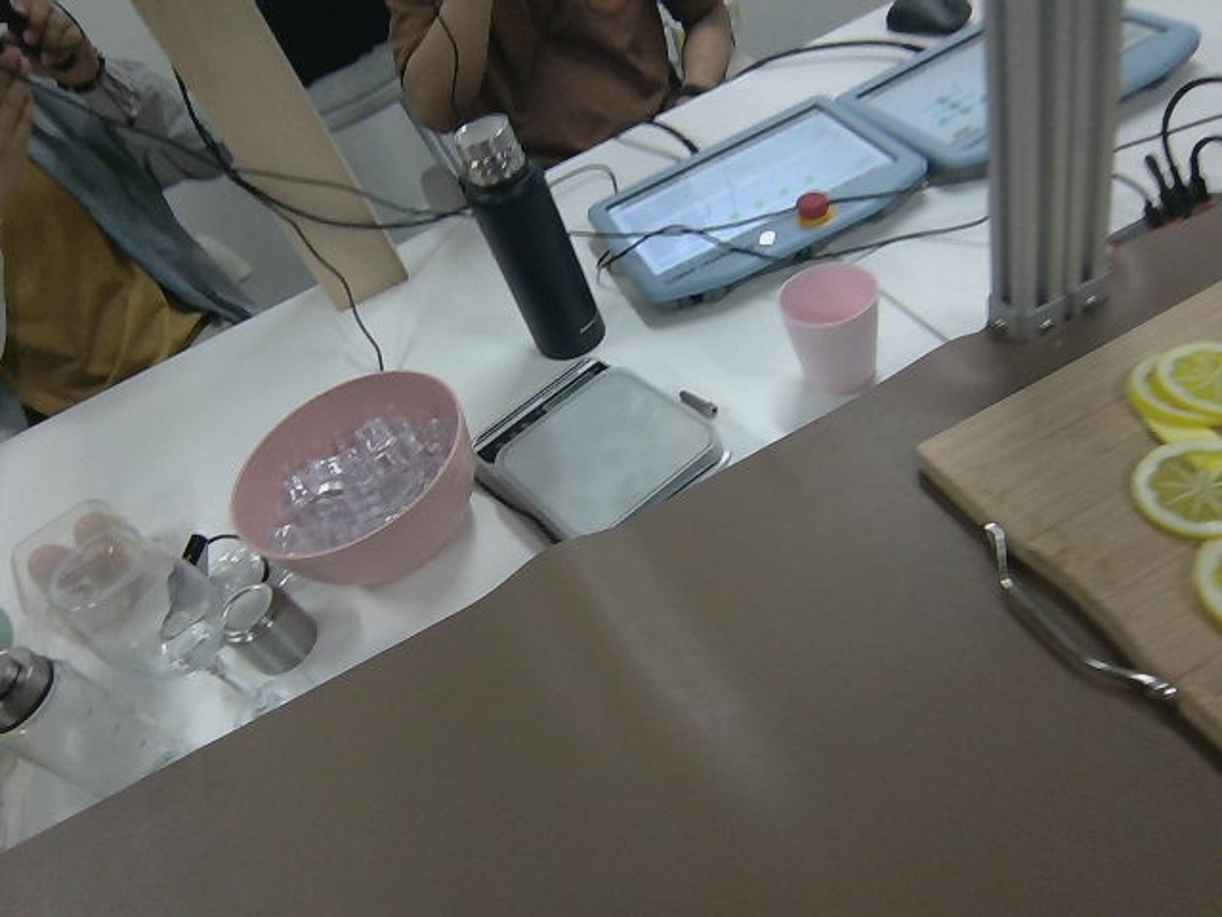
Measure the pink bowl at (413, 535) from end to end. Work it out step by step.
Real size ≈ 18.9 cm
Opposite edges: (236, 524), (470, 446)
Apparent size = √((470 - 236)² + (524 - 446)²) = 247 px
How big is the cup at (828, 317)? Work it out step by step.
Real size ≈ 10.2 cm
Opposite edges: (828, 262), (828, 392)
Apparent size = 392 - 262 = 130 px
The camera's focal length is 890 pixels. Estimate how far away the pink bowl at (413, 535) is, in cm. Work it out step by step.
Distance = focal length × real size / apparent size = 890 × 18.9 / 247 = 68.1 cm
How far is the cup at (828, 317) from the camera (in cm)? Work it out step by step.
Distance = focal length × real size / apparent size = 890 × 10.2 / 130 = 69.8 cm
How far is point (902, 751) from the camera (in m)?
0.406
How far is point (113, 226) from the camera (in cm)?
125.6
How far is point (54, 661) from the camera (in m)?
0.552
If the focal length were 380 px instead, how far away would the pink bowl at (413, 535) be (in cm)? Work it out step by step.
Distance = focal length × real size / apparent size = 380 × 18.9 / 247 = 29.1 cm
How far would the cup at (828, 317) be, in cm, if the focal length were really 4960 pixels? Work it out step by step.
Distance = focal length × real size / apparent size = 4960 × 10.2 / 130 = 389.2 cm
